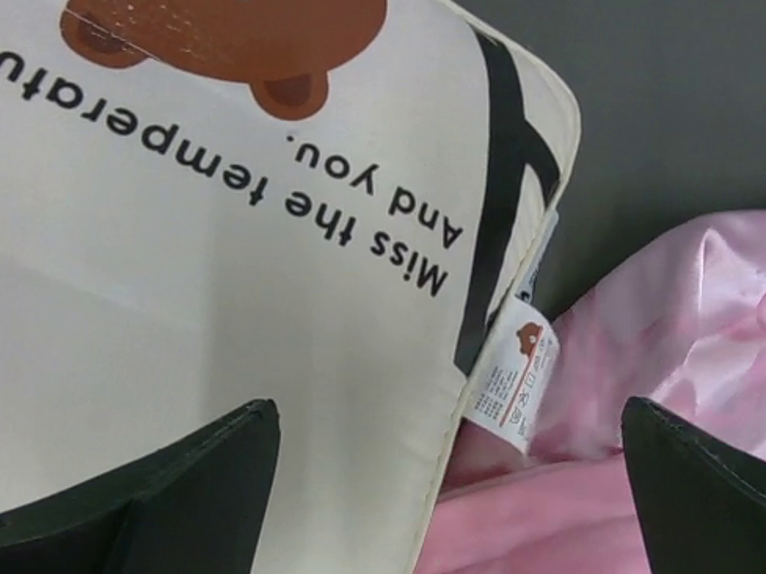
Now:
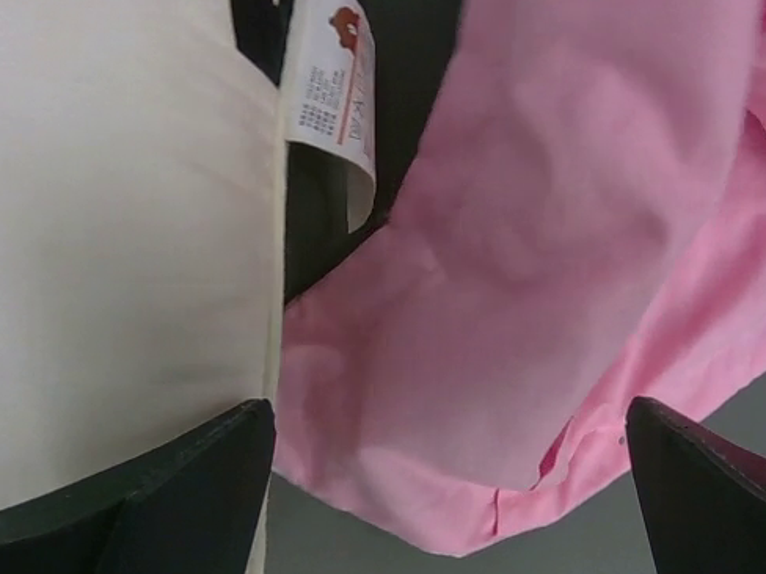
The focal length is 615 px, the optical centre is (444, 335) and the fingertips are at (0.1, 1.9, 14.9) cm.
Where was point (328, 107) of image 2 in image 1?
[499, 398]
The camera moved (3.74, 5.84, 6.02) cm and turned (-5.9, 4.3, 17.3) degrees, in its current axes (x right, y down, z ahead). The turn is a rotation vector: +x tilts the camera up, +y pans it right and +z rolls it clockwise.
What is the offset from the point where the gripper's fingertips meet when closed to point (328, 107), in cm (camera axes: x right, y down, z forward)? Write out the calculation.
Same point in image 1: (499, 398)
Lens distortion: small
Corrected for the turn = (499, 398) rotated by (5.9, -4.3, -17.3) degrees = (460, 323)
Parallax in y = 323 − 107 = 216 px
Pixels from centre = 323 − 335 = -12 px
Depth = (focal length × move down − pixels from centre × move ahead) ÷ parallax = (615 × 5.84 − (-12) × 6.02) ÷ 216 = (3591.6 − (-72.24)) ÷ 216 = 3663.84 ÷ 216 = 17.0 cm
Right of the camera = (x − centre x) × depth ÷ focal length = (328 − 444) × 17.0 ÷ 615 = -3.2 cm
Down from the camera = (y − centre y) × depth ÷ focal length = (107 − 335) × 17.0 ÷ 615 = -6.3 cm
Offset = (right, down, depth) − fingertips = (-3.2, -6.3, 17.0) − (0.1, 1.9, 14.9) = (-3.3, -8.2, 2.1) cm
Between the fingers? no
